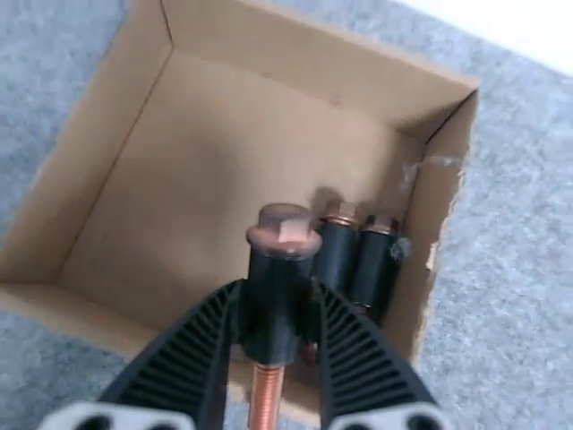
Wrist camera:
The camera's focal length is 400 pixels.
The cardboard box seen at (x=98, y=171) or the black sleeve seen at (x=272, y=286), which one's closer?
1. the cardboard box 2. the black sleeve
2. the black sleeve
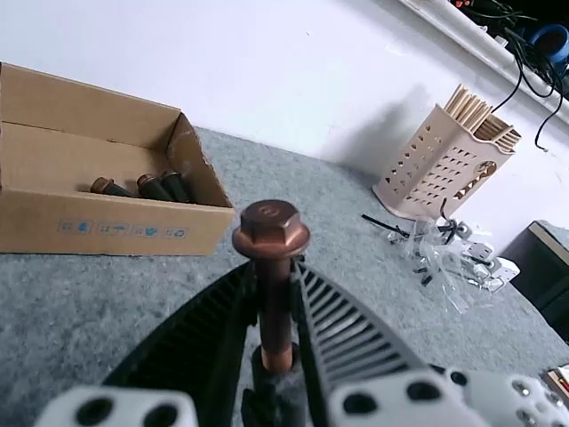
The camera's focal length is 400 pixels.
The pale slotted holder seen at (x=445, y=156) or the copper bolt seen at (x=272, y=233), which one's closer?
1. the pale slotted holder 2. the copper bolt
2. the copper bolt
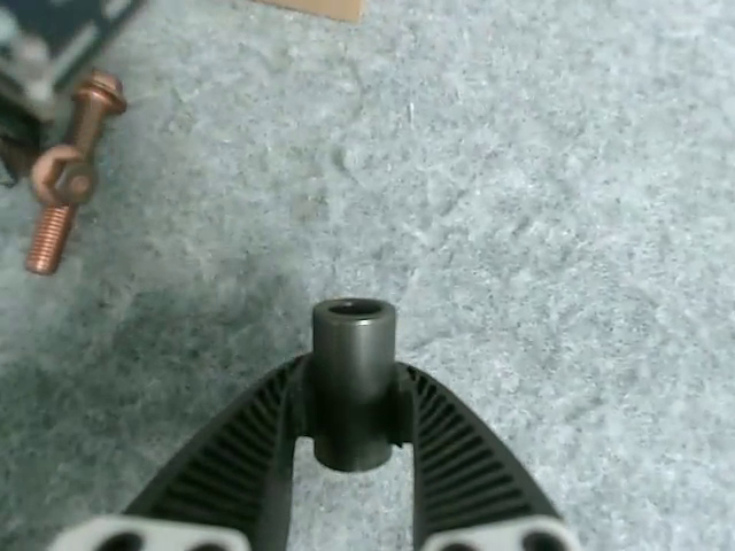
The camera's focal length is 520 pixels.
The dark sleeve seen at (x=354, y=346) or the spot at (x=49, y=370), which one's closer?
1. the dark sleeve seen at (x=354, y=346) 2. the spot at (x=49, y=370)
1. the dark sleeve seen at (x=354, y=346)
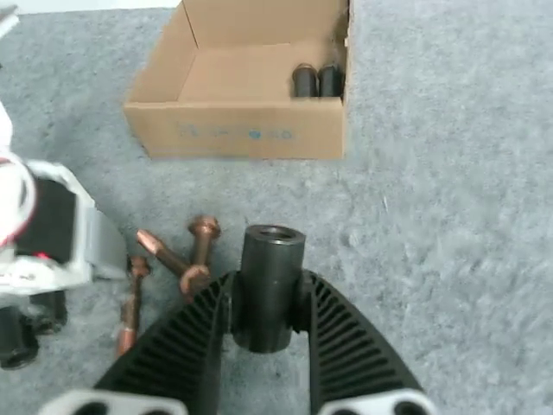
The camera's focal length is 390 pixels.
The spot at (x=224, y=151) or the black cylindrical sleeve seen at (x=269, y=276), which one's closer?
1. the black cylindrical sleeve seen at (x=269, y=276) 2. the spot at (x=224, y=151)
1. the black cylindrical sleeve seen at (x=269, y=276)
